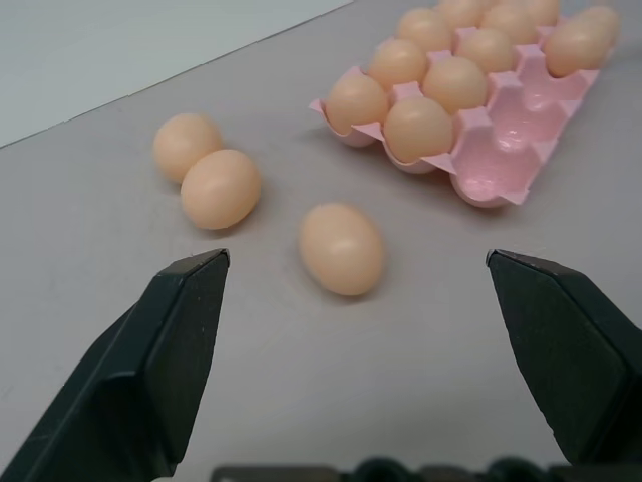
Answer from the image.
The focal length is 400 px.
what is distance of the point at <342, 193> to the camera
Measure in mm. Digits only. 231
How far from the camera would you say the point at <303, 291> is, in mm? Digits only. 192
Which is closer to where the photo was taken from, the point at <50, 241> or the point at <612, 330>? point at <612, 330>
What depth would a depth sensor at the camera report for the point at <508, 145>, in mm? Digits only. 235
Tell me the distance from the camera to the point at <131, 220>. Measure in mm. Digits only. 219
what's the real distance the point at <303, 291> to the point at <526, 151>
Measure in mm. Digits only. 145
I want to know how far the point at <526, 151> is from the camera. Measure in mm. Digits only. 217
